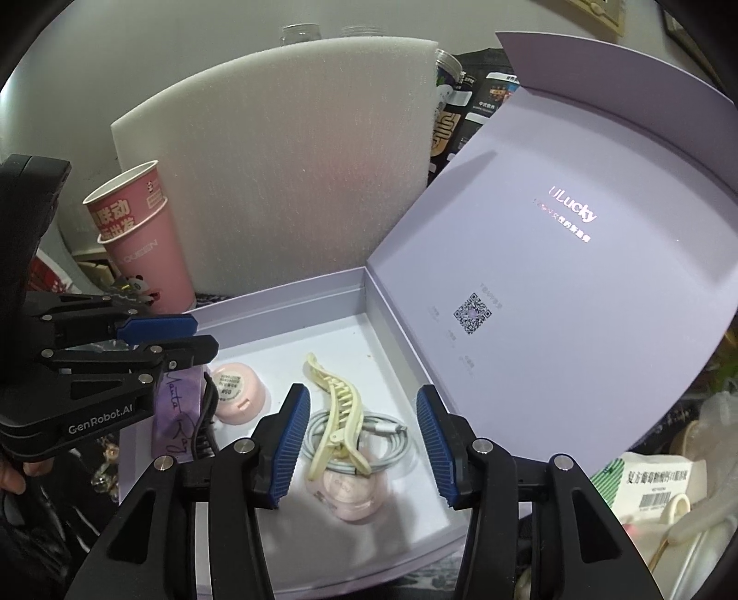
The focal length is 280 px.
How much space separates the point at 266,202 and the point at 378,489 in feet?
0.789

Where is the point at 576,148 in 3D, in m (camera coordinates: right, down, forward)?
(0.134, -0.105, 0.118)

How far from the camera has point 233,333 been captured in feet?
0.810

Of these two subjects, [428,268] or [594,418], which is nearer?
[594,418]

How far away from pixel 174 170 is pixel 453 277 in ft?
0.885

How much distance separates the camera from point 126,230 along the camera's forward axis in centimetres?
18.0

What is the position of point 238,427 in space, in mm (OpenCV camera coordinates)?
(-100, 90, 200)

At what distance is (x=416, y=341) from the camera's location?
184 millimetres

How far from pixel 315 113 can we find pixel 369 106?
3.9 cm

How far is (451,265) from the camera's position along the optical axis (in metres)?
0.176

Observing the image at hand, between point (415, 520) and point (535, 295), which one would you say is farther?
point (415, 520)

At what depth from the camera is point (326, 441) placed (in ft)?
0.518

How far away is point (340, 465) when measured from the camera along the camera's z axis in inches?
6.56

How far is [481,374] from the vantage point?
0.143m

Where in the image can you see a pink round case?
[345, 496]

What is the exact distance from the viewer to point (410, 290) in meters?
0.200

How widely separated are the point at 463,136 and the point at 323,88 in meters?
0.145

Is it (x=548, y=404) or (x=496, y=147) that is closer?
(x=548, y=404)
